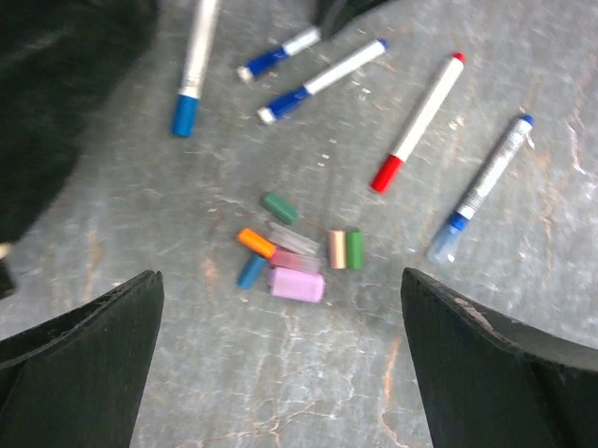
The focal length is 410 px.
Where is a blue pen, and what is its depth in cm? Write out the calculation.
Location: (445, 243)
Edges: (436, 262), (525, 114)
Size in the image = sqrt((525 - 436)^2 + (262 - 114)^2) = 173 px
True size ≈ 13.2 cm
Depth = focal length * true size / size in the image = 410 * 13.2 / 173 = 31.3 cm
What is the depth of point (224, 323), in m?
0.348
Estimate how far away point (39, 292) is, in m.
0.351
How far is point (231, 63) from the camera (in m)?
0.328
